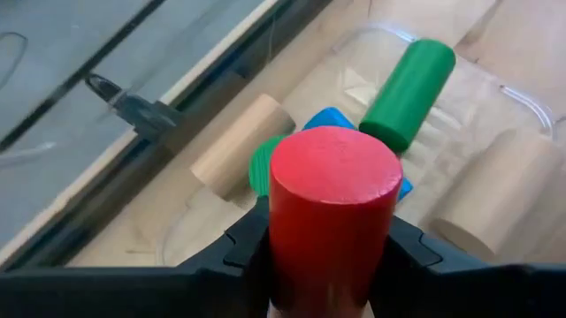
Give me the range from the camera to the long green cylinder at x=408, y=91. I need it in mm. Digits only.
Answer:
154
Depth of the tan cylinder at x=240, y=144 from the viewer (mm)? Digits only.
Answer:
157
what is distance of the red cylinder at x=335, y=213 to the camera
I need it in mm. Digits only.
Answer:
56
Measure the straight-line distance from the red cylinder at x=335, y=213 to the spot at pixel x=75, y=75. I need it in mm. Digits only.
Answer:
1752
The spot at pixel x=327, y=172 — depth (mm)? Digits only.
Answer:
61
